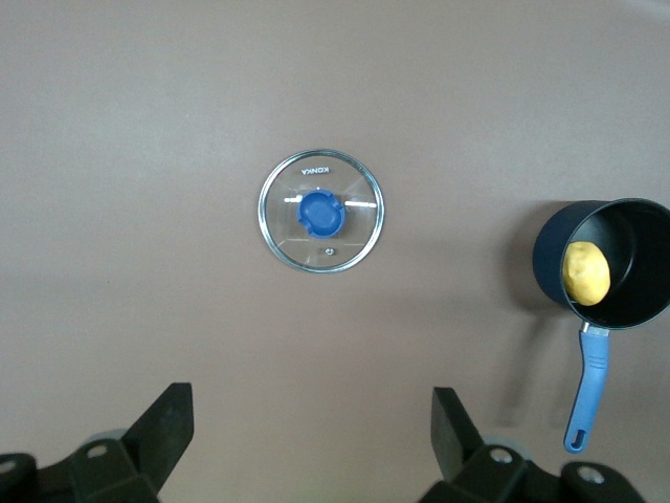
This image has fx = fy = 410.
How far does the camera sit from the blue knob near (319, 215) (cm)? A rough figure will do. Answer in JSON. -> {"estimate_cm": 51}
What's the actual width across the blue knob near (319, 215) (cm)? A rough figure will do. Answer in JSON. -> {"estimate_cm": 5}
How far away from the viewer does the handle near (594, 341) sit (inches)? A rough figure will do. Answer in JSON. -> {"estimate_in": 21}
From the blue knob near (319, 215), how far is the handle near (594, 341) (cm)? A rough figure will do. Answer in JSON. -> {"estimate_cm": 40}
